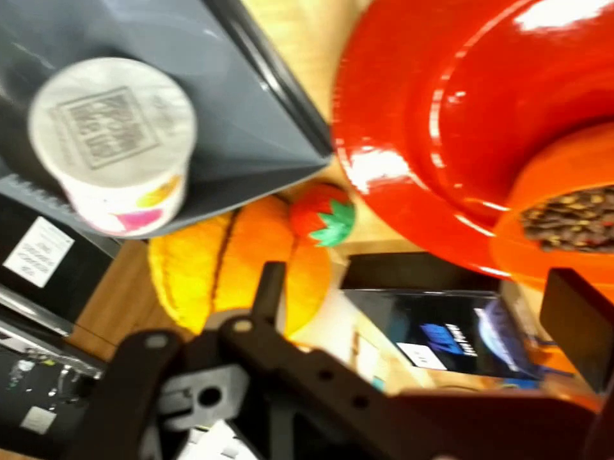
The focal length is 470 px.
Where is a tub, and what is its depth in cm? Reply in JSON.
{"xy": [112, 125], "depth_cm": 24.6}
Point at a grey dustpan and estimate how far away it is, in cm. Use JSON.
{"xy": [245, 121], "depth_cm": 28.9}
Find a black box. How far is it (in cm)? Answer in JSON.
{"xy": [432, 325], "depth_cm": 40.1}
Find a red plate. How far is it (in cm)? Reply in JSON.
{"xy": [407, 83], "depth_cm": 22.3}
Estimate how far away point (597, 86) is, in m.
0.213
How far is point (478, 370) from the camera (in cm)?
44.8
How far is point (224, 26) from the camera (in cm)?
23.8
